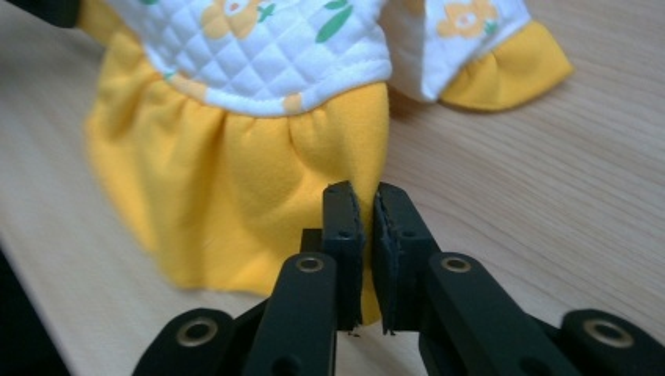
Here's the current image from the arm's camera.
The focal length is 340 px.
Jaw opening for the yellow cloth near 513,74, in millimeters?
It's about 28 mm across.

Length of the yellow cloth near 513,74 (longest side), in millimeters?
It's about 54 mm long.

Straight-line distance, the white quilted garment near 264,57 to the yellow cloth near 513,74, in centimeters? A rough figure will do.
Roughly 12 cm.

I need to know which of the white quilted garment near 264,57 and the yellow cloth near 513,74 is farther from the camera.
The more distant is the yellow cloth.

